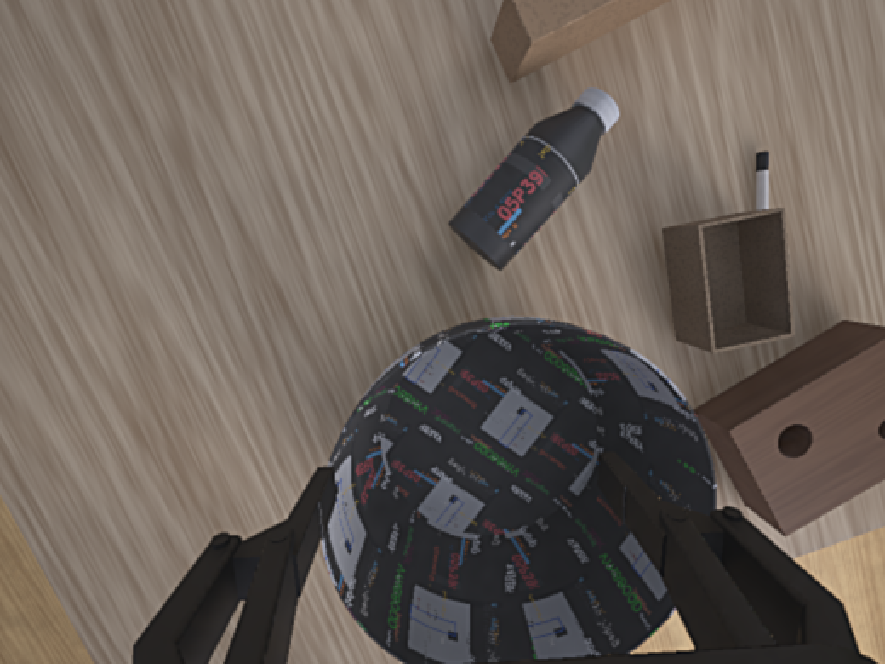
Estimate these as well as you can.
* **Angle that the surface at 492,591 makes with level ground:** 75°
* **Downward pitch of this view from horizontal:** 79°
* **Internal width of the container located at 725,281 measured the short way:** 56 mm
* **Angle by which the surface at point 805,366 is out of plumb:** 0°
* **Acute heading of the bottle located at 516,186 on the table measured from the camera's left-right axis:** 48°
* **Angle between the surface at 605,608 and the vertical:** 7°
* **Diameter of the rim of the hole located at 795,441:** 27 mm
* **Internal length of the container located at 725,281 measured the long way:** 87 mm
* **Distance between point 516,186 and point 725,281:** 197 mm
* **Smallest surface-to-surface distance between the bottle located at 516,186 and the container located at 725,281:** 79 mm
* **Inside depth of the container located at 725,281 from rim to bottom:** 42 mm
